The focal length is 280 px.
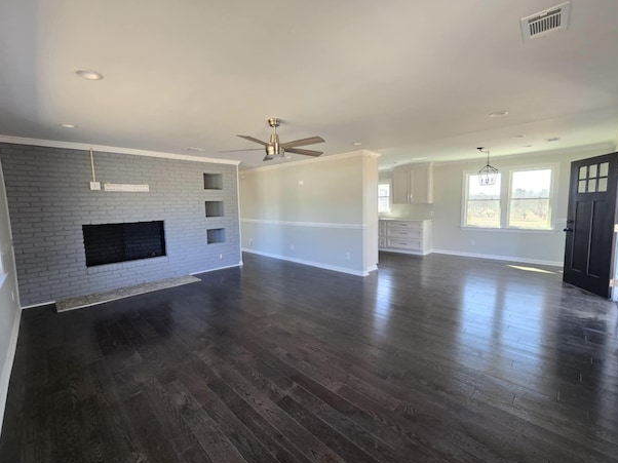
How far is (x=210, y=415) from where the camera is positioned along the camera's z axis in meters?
2.04

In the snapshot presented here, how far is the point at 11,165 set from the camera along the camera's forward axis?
399cm

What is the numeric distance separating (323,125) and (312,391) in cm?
288

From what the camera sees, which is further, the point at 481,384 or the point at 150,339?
the point at 150,339

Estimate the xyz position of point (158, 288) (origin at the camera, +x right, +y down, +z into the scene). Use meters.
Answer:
(-2.62, 1.00, 4.95)

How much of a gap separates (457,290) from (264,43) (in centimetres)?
455

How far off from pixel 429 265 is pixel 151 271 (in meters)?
5.86

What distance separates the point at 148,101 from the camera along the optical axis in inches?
104

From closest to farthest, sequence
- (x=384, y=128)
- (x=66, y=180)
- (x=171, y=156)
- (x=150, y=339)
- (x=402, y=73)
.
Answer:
(x=402, y=73) < (x=150, y=339) < (x=384, y=128) < (x=66, y=180) < (x=171, y=156)

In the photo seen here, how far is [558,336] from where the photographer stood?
9.95 feet

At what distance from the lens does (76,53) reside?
182cm

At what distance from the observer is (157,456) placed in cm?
171

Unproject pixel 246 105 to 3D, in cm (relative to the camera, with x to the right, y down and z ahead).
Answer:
(-61, -125, 277)

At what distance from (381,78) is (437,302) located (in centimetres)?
323

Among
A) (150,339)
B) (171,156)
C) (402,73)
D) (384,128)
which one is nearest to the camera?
(402,73)

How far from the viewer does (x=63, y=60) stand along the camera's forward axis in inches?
74.2

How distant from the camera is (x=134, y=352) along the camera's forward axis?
2.89 metres

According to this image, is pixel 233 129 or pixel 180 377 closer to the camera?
pixel 180 377

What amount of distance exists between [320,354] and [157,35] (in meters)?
2.80

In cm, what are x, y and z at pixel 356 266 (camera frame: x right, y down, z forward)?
(99, 72, 582)

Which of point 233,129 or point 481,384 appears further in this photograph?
point 233,129

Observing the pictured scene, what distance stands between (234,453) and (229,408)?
401 millimetres

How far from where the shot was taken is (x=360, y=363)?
2614 millimetres
